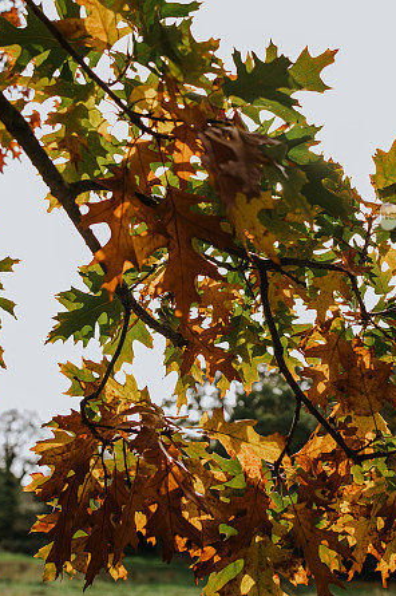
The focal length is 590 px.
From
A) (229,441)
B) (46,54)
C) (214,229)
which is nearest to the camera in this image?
(214,229)

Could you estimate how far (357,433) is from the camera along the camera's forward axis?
2292 millimetres

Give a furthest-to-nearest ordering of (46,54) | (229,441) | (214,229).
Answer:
(229,441) → (46,54) → (214,229)

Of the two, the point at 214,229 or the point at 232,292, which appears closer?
the point at 214,229

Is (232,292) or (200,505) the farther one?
(232,292)

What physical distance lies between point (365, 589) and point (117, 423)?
22.0 m

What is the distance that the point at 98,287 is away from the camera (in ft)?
7.83

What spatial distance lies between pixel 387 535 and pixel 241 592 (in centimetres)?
63

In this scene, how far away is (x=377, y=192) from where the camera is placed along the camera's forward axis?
2.00 metres

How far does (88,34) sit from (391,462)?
1.71 m

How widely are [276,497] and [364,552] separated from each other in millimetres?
574

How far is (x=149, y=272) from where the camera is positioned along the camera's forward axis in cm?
248

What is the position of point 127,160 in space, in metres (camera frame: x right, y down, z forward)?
(-0.19, -0.38, 1.57)

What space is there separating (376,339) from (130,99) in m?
1.31

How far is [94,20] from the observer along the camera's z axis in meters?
1.56

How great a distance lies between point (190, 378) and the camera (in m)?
2.76

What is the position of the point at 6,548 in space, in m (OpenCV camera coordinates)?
(-9.64, 12.43, 32.52)

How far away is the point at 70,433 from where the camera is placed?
85.5 inches

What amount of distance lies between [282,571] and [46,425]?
3.18 ft

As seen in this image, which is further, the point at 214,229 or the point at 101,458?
the point at 101,458

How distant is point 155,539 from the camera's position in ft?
6.85

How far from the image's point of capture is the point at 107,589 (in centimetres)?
2082

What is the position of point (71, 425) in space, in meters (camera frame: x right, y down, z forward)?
(-0.41, 0.40, 2.02)
